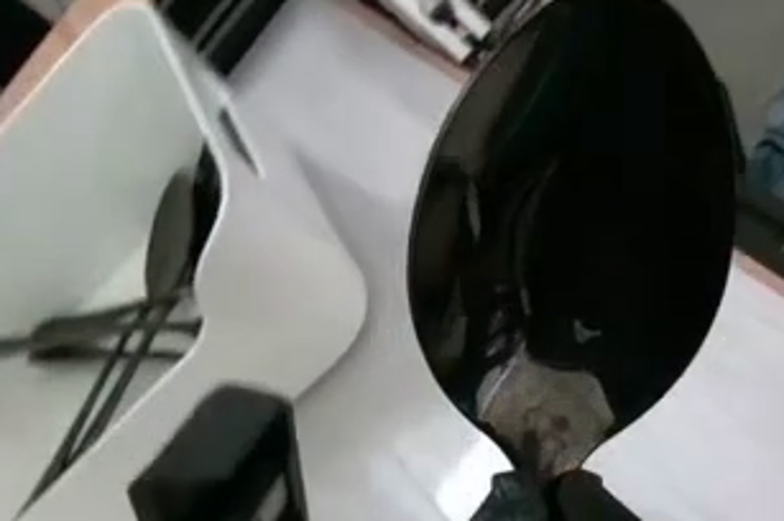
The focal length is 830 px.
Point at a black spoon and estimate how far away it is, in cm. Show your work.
Location: (570, 238)
Edges: (432, 368), (720, 81)
Size in the image = sqrt((720 - 432)^2 + (368 - 81)^2) = 407 px
Physical size: about 4.8 cm
Distance from the camera = focal length * physical size / size in the image = 830 * 4.8 / 407 = 9.8 cm
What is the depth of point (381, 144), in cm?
34.0
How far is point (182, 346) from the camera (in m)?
0.351
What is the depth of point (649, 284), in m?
0.103
